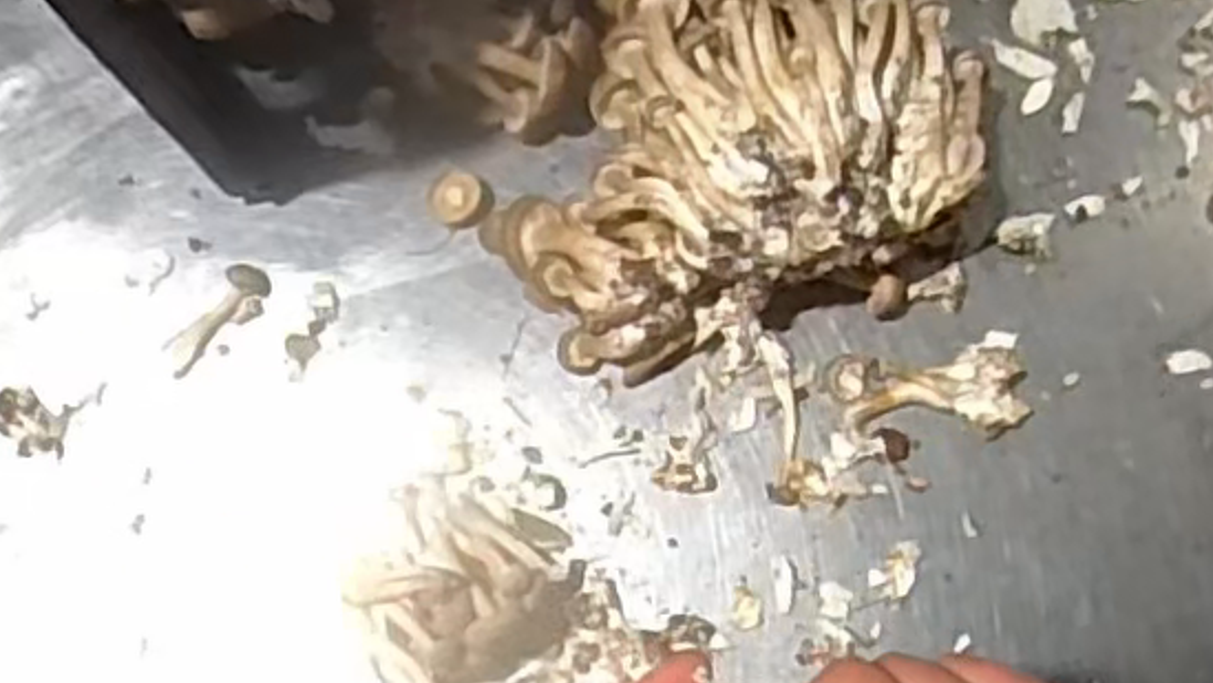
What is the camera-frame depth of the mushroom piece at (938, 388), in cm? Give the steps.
Edges: (842, 411), (1026, 376)
True span parallel to the image plane ≈ 8.7 cm
Span in the image = √((1026 - 842)² + (411 - 376)²) = 187 px
Focal length ≈ 1310 px
Distance = focal length × true span / span in the image = 1310 × 8.7 / 187 = 60.9 cm
